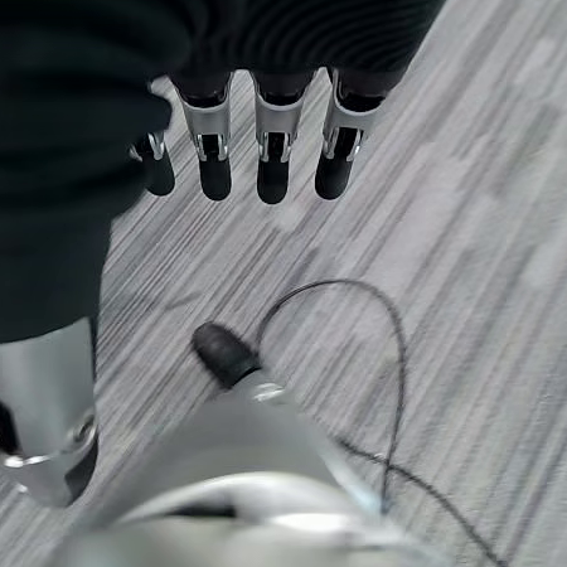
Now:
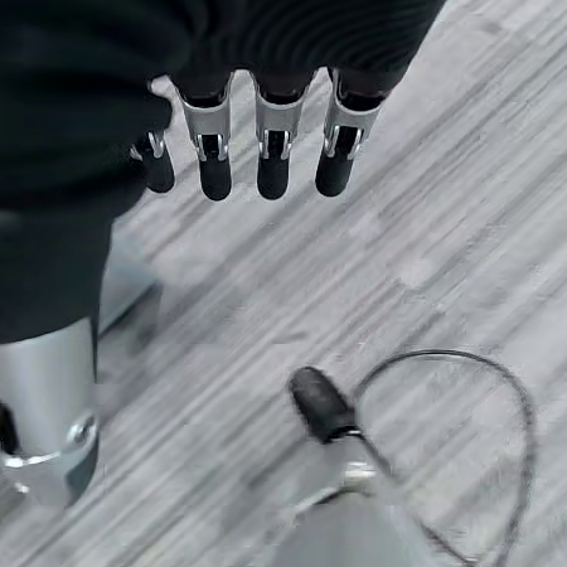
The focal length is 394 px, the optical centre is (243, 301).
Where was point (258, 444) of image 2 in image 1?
[172, 409]
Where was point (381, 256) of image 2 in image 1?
[255, 206]
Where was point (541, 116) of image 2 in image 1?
hidden
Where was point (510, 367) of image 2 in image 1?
[377, 284]
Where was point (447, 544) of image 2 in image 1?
[356, 447]
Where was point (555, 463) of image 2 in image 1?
[425, 355]
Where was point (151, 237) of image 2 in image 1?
out of view
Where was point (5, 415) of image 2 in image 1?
on the gripper
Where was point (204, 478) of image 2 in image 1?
[123, 458]
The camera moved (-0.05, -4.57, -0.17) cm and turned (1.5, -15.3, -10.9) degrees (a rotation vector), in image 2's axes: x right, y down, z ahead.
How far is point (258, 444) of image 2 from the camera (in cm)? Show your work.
Match in image 1: (172, 409)
Lens distortion: small
Without the rotation = (172, 409) rotated by (-1.5, 15.3, 10.9) degrees = (257, 413)
Disparity in y = 413 − 444 = -31 px
Pixels from centre = 413 − 301 = 112 px
Depth = (focal length × move down − pixels from centre × move ahead) / disparity = (394 × (-4.57) − 112 × (-0.17)) / (-31) = (-1800.58 − (-19.04)) / (-31) = -1781.54 / (-31) = 57.5 cm
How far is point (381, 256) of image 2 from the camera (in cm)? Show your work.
Match in image 1: (255, 206)
Lens distortion: small
Without the rotation = (255, 206) rotated by (-1.5, 15.3, 10.9) degrees = (381, 227)
Disparity in y = 227 − 256 = -29 px
Pixels from centre = 227 − 301 = -74 px
Depth = (focal length × move down − pixels from centre × move ahead) / disparity = (394 × (-4.57) − (-74) × (-0.17)) / (-29) = (-1800.58 − 12.58) / (-29) = -1813.16 / (-29) = 62.5 cm
